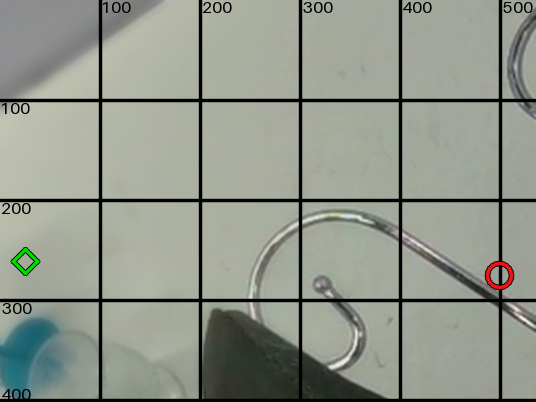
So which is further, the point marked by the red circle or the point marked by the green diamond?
the point marked by the green diamond

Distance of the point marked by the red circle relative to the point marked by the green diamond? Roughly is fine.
41 cm

